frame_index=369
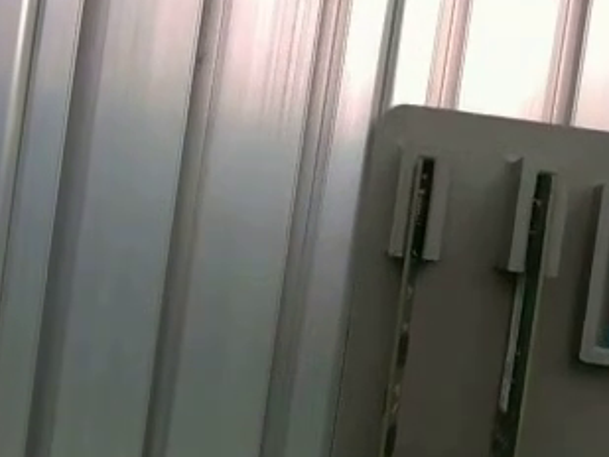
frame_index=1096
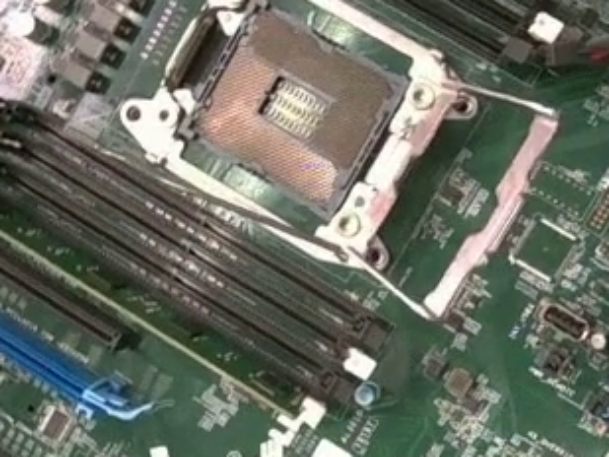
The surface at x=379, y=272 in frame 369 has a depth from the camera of 25.5 cm.
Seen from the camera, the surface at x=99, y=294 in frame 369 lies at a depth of 27.2 cm.
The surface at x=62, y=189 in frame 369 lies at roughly 27.4 cm from the camera.
